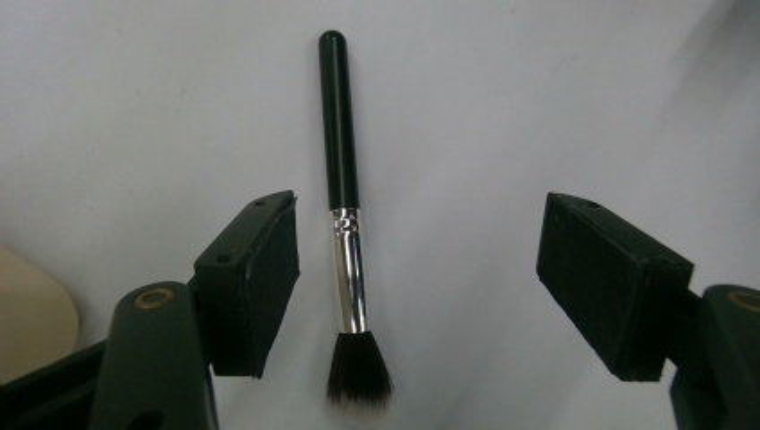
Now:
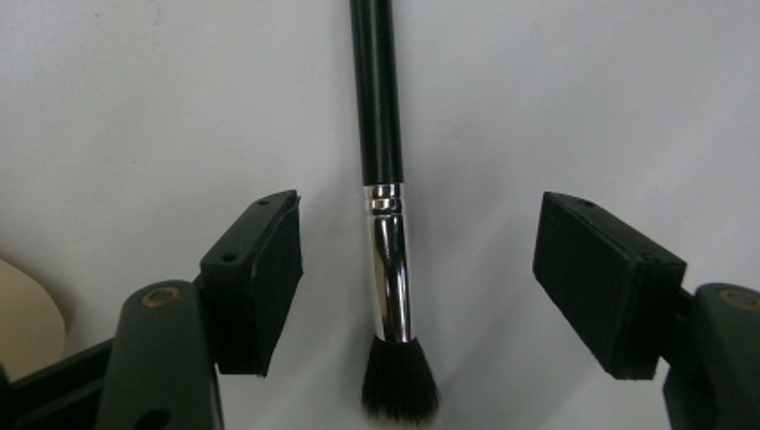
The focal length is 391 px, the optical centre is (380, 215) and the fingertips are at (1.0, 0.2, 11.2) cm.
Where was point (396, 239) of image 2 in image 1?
[355, 252]
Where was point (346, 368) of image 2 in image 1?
[315, 368]
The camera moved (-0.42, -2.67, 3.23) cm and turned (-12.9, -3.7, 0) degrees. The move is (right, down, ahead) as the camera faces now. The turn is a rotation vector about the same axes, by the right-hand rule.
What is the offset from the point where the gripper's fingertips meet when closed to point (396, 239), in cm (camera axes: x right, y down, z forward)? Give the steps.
In image 1: (355, 252)
Lens distortion: small
Corrected for the turn = (355, 252) rotated by (12.9, 3.7, 0) degrees = (380, 164)
Disparity in y = 164 − 239 = -75 px
Pixels from centre = 164 − 215 = -51 px
Depth = (focal length × move down − pixels from centre × move ahead) ÷ disparity = (391 × (-2.67) − (-51) × 3.23) ÷ (-75) = (-1043.97 − (-164.73)) ÷ (-75) = -879.24 ÷ (-75) = 11.7 cm
Right of the camera = (x − centre x) × depth ÷ focal length = (396 − 380) × 11.7 ÷ 391 = 0.5 cm
Down from the camera = (y − centre y) × depth ÷ focal length = (239 − 215) × 11.7 ÷ 391 = 0.7 cm
From the fingertips = (right, down, depth) − fingertips = (0.5, 0.7, 11.7) − (1.0, 0.2, 11.2) = (-0.5, 0.5, 0.5) cm
Is that point where the fingertips would close? yes
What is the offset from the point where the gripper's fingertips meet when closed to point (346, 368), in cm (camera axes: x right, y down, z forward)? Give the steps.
In image 1: (315, 368)
Lens distortion: small
Corrected for the turn = (315, 368) rotated by (12.9, 3.7, 0) degrees = (344, 272)
Disparity in y = 272 − 368 = -96 px
Pixels from centre = 272 − 215 = 57 px
Depth = (focal length × move down − pixels from centre × move ahead) ÷ disparity = (391 × (-2.67) − 57 × 3.23) ÷ (-96) = (-1043.97 − 184.11) ÷ (-96) = -1228.08 ÷ (-96) = 12.8 cm
Right of the camera = (x − centre x) × depth ÷ focal length = (346 − 380) × 12.8 ÷ 391 = -1.1 cm
Down from the camera = (y − centre y) × depth ÷ focal length = (368 − 215) × 12.8 ÷ 391 = 5.0 cm
From the fingertips = (right, down, depth) − fingertips = (-1.1, 5.0, 12.8) − (1.0, 0.2, 11.2) = (-2.1, 4.8, 1.6) cm
Is that point where the fingertips would close? no
